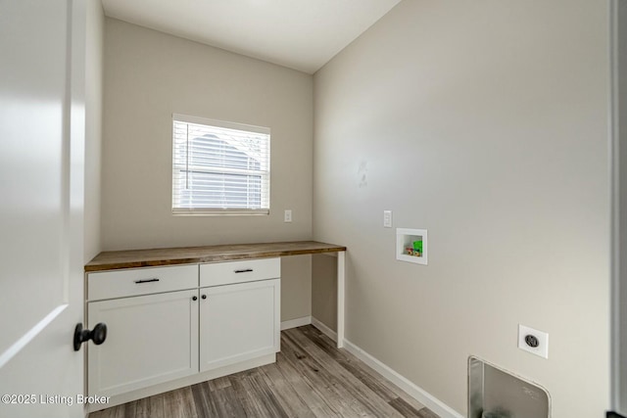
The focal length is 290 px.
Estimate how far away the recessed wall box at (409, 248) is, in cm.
202.1
